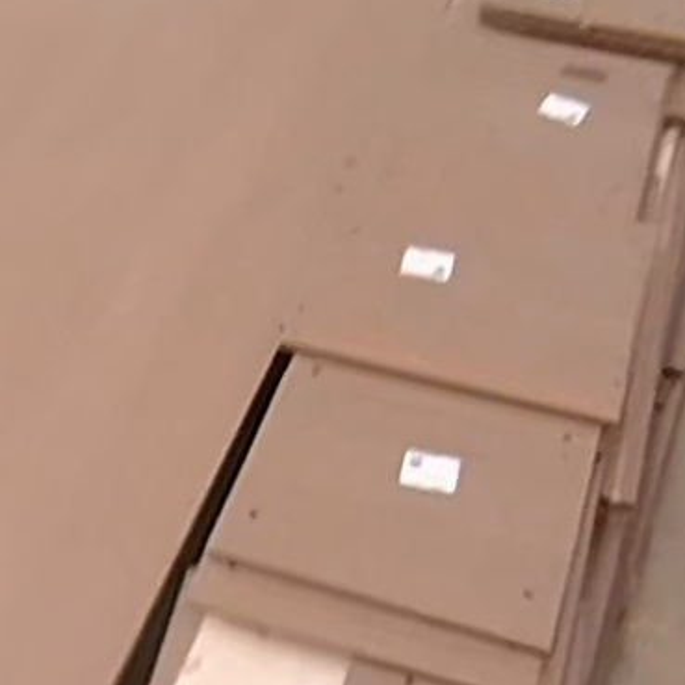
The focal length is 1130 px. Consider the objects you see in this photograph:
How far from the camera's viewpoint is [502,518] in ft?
3.821

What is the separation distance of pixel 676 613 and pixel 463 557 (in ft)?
1.549

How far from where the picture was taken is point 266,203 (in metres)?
1.759

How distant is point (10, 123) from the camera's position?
173.2 centimetres

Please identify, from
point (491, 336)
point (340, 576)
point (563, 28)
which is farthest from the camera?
point (563, 28)

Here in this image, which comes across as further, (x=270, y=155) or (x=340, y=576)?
(x=270, y=155)

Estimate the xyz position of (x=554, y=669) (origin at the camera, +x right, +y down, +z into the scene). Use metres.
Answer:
(0.204, 0.313, 1.090)

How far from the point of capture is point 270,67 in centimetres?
171.1

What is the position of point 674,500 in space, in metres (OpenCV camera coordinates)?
(0.454, 0.214, 1.534)

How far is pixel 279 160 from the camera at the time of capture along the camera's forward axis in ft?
5.729

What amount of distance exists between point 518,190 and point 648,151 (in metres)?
0.173

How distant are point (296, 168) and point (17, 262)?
444mm

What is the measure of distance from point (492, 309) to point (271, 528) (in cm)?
37.3

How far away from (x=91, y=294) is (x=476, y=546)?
849 millimetres

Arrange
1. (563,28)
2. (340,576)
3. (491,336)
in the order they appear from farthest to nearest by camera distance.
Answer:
(563,28) > (491,336) > (340,576)

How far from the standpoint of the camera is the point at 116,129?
175.1cm

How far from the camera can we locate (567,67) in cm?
151.8

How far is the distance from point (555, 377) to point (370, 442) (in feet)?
0.736

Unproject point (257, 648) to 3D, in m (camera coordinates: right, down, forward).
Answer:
(-0.083, 0.300, 1.126)

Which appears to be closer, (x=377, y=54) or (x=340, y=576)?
(x=340, y=576)

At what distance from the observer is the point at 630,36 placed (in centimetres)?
150.2

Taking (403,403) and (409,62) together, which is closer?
(403,403)

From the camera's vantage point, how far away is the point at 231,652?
3.693 feet
